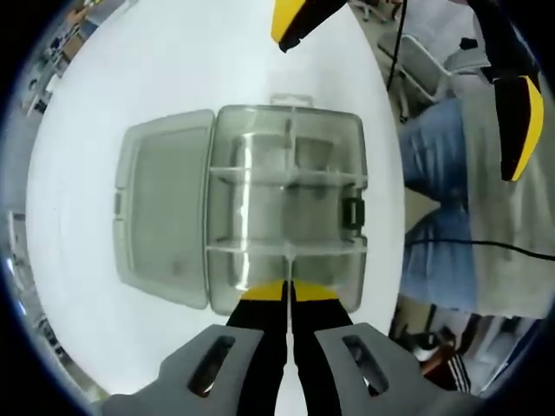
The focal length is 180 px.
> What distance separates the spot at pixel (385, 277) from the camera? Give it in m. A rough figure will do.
0.18 meters
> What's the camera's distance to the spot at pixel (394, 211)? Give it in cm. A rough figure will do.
18 centimeters
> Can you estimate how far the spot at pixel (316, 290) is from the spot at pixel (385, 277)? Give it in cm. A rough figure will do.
13 centimeters
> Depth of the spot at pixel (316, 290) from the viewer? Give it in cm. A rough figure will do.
9 centimeters
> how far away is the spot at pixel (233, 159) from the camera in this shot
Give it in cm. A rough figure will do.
17 centimeters
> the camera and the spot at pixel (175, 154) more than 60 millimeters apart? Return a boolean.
true
